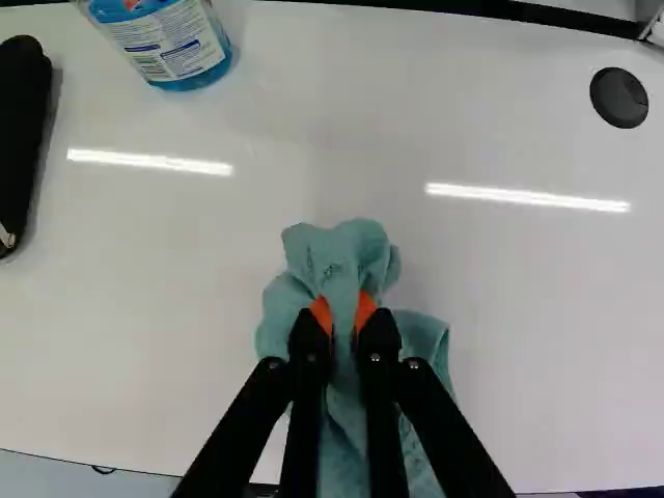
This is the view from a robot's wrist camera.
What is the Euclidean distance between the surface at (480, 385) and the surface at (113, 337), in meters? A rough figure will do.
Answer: 0.42 meters
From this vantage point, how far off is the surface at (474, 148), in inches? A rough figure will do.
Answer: 12 inches
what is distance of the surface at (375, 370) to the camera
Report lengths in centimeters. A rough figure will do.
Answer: 11 centimeters
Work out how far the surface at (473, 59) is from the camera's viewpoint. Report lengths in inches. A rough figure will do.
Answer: 12 inches
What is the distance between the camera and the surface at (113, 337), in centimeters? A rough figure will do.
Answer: 27 centimeters
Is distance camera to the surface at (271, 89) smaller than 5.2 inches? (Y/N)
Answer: N
